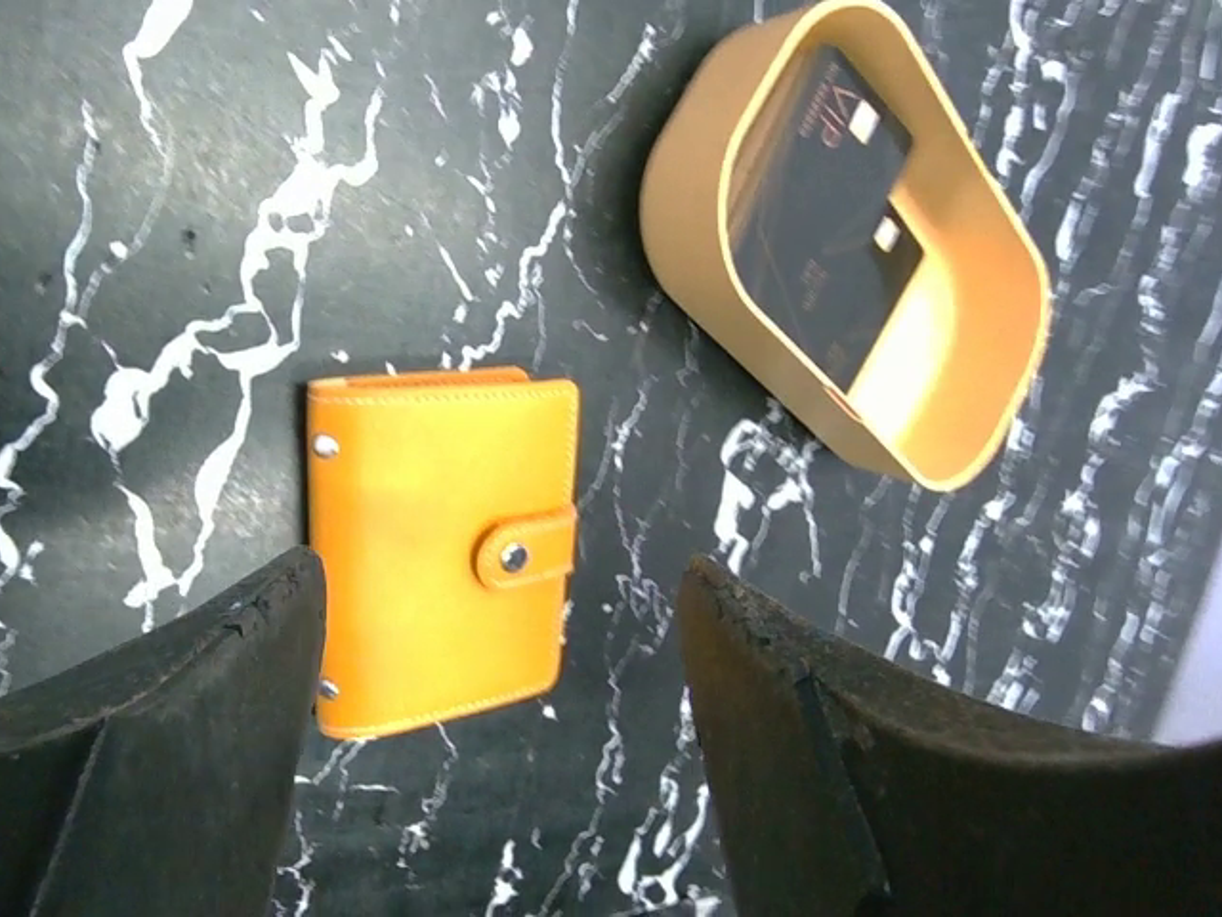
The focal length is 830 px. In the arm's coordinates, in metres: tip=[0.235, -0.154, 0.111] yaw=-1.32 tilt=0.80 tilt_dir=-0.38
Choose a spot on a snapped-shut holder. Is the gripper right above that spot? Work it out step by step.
Snapped-shut holder: at (422, 554)
Spot straight below the gripper: (331, 462)
Error right in the picture ≈ 0.023 m
Error up in the picture ≈ -0.030 m
Picture right, in the arm's axes = (cos(yaw), sin(yaw)) = (cos(-1.32), sin(-1.32)) = (0.248, -0.969)
Picture up, in the arm's axes = (-sin(yaw), cos(yaw)) = (0.969, 0.248)
Move = error right * picture right + error up * picture up = 0.023 * (0.248, -0.969) + (-0.030) * (0.969, 0.248) = (-0.023, -0.030) m
New position = tip + move = (0.235, -0.154) + (-0.023, -0.030) = (0.212, -0.184) m
Distance to move = sqrt((-0.023)^2 + (-0.030)^2) = 0.038 m
Lined up (within 0.02 m)? 0.038 >= 0.02, so no
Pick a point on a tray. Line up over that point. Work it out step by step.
Tray: at (690, 163)
Spot straight below the gripper: (331, 462)
Error right in the picture ≈ 0.103 m
Error up in the picture ≈ 0.079 m
Picture right, in the arm's axes = (cos(yaw), sin(yaw)) = (cos(-1.32), sin(-1.32)) = (0.248, -0.969)
Picture up, in the arm's axes = (-sin(yaw), cos(yaw)) = (0.969, 0.248)
Move = error right * picture right + error up * picture up = 0.103 * (0.248, -0.969) + 0.079 * (0.969, 0.248) = (0.102, -0.080) m
New position = tip + move = (0.235, -0.154) + (0.102, -0.080) = (0.337, -0.234) m
Distance to move = sqrt(0.102^2 + (-0.080)^2) = 0.130 m
Lined up to begin with (within 0.02 m)? 0.130 >= 0.02, so no
